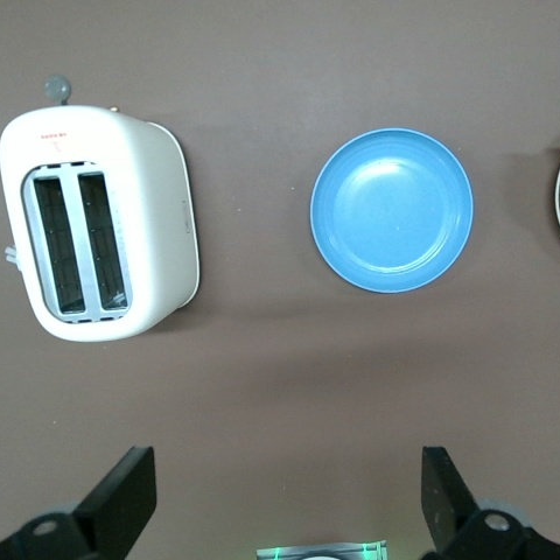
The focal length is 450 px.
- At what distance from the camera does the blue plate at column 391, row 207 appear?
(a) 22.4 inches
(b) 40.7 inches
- a
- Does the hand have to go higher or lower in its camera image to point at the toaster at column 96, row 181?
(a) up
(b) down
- a
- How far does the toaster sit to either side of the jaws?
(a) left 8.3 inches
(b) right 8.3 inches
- a
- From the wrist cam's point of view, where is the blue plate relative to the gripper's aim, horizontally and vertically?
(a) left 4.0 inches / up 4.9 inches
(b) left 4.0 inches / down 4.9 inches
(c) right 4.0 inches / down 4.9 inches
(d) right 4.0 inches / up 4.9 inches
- d
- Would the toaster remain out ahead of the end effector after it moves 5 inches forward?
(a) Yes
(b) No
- a
